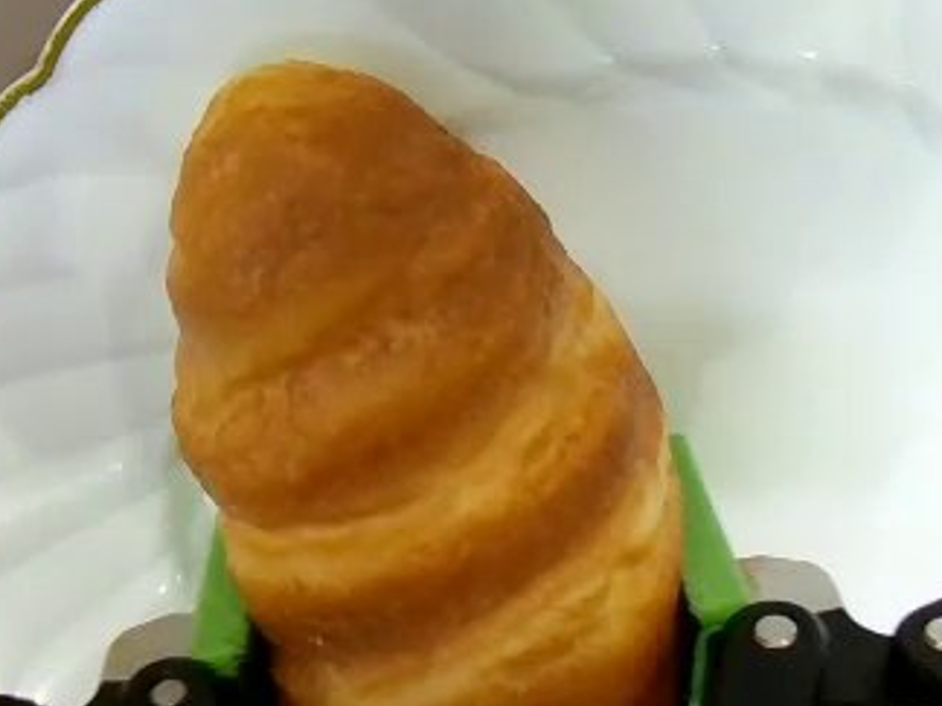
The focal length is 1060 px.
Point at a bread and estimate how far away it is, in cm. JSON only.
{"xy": [423, 448], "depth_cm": 10.1}
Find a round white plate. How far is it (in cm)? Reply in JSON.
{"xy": [844, 88], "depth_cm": 11.7}
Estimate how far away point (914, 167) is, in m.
0.122
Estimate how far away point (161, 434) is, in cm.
13.9
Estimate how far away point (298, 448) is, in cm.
10.2
